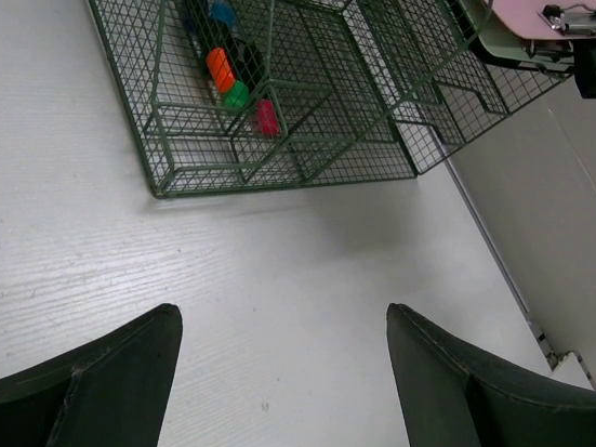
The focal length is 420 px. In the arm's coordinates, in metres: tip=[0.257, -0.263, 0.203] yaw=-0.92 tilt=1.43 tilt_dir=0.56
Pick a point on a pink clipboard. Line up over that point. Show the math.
Pink clipboard: pixel (518, 15)
Going straight down, the gripper lands at: (137, 405)
Offset right in the picture ≈ 0.170 m
Offset up in the picture ≈ 0.261 m
Picture right, in the arm's axes = (cos(yaw), sin(yaw)) = (cos(-0.92), sin(-0.92)) = (0.606, -0.796)
Picture up, in the arm's axes = (-sin(yaw), cos(yaw)) = (0.796, 0.606)
Move = offset right * picture right + offset up * picture up = 0.170 * (0.606, -0.796) + 0.261 * (0.796, 0.606) = (0.311, 0.023) m
New position = tip + move = (0.257, -0.263) + (0.311, 0.023) = (0.568, -0.240) m
Length of the move = sqrt(0.311^2 + 0.023^2) = 0.312 m
Lined up before moving (within 0.02 m)? 0.312 >= 0.02, so no
